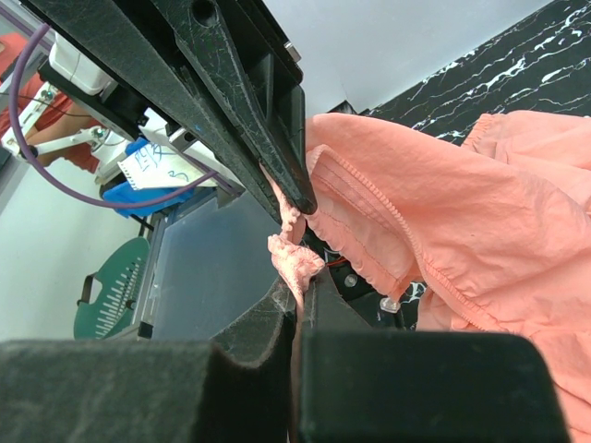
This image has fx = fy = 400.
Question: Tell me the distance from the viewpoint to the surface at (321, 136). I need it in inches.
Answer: About 8.5 in

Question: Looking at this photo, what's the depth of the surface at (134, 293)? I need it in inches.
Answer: About 51.4 in

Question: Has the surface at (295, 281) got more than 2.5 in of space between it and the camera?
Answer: Yes

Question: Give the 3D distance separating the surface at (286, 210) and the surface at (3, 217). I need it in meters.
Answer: About 2.536 m

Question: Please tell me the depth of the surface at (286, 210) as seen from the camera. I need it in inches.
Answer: About 5.9 in

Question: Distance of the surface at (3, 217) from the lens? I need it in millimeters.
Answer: About 2188 mm

